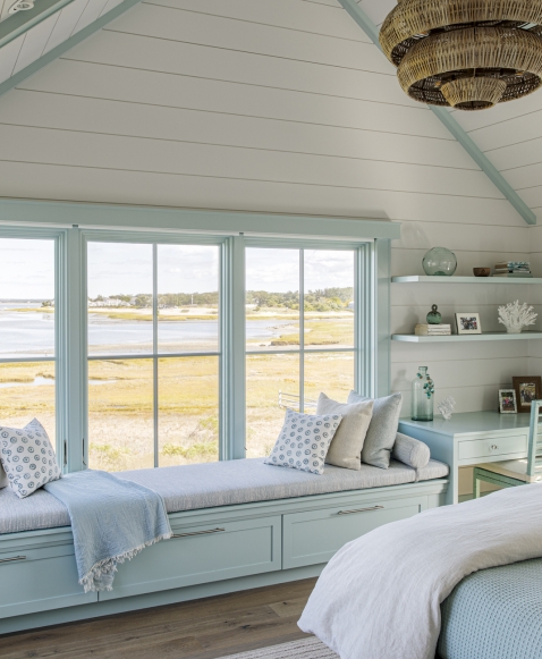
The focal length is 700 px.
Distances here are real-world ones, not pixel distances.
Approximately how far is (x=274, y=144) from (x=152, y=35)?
2.81 feet

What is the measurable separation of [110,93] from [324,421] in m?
2.01

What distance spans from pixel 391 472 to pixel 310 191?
1627 mm

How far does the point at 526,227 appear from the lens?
187 inches

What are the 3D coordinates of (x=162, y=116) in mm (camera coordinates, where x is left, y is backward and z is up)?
(563, -3629, 1108)

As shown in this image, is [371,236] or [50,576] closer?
[50,576]

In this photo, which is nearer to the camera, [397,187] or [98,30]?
[98,30]

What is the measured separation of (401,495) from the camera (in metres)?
3.79

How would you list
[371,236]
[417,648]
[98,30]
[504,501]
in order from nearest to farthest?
1. [417,648]
2. [504,501]
3. [98,30]
4. [371,236]

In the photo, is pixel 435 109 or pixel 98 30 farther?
pixel 435 109

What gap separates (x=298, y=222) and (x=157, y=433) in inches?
55.2

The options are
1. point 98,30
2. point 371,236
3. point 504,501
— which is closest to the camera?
point 504,501

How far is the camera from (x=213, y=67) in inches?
147

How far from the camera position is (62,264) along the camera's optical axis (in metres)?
3.56

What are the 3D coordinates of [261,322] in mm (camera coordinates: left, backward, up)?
(56, -4071, 40)

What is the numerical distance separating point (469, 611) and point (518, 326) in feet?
9.21

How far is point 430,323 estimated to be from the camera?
14.1 feet

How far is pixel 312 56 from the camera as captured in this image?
13.0ft

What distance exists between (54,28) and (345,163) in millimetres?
1811

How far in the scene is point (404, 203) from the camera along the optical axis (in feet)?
14.1

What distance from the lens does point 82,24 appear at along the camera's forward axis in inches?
127

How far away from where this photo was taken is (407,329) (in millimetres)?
4352

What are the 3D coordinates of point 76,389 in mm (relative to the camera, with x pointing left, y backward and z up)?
(984, -3572, -303)
